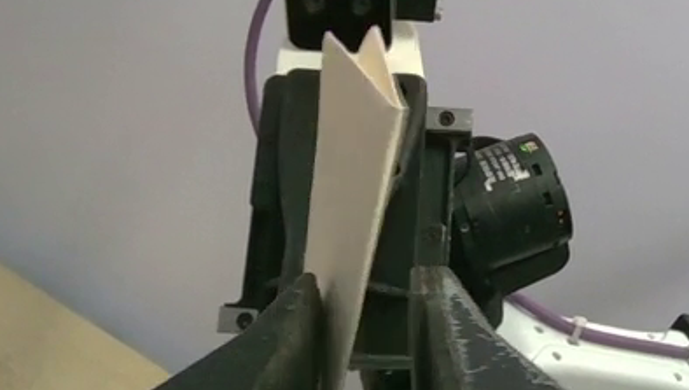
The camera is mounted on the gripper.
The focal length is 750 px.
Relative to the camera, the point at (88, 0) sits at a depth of 72.9 centimeters.
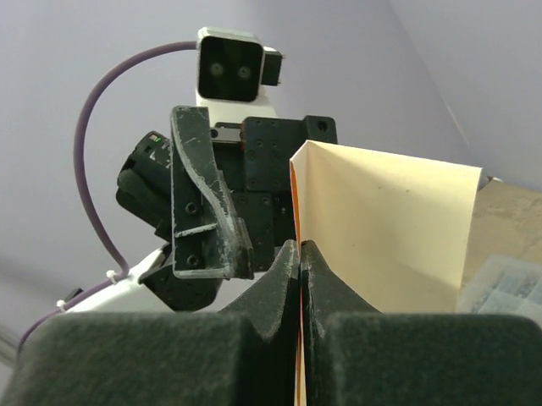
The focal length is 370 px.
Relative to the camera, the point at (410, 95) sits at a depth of 79.7 centimeters.
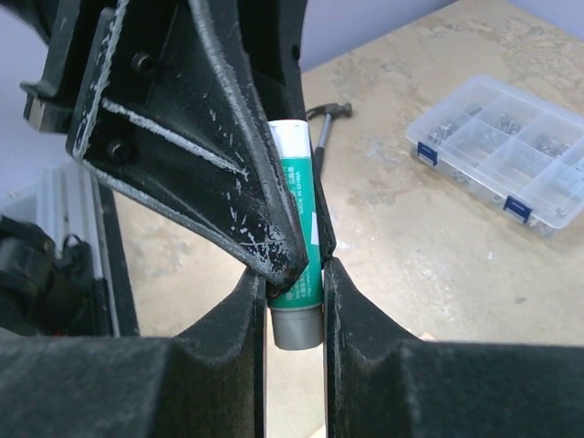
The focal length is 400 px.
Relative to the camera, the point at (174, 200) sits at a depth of 13.2 centimeters.
